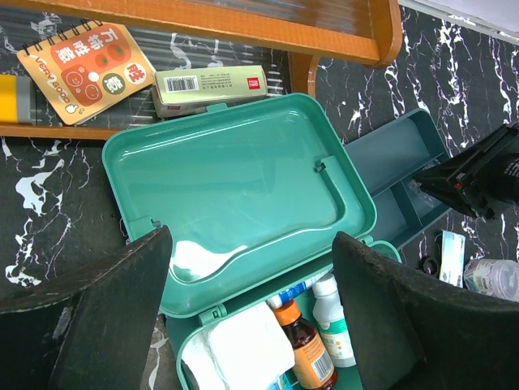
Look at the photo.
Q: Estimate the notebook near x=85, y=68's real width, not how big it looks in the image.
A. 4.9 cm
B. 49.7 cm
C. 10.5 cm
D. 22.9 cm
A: C.
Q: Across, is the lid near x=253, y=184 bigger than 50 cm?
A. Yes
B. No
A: B.
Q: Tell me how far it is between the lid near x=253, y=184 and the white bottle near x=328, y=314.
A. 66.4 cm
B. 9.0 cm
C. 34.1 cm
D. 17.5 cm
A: D.
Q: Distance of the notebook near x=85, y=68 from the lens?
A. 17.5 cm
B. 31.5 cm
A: B.
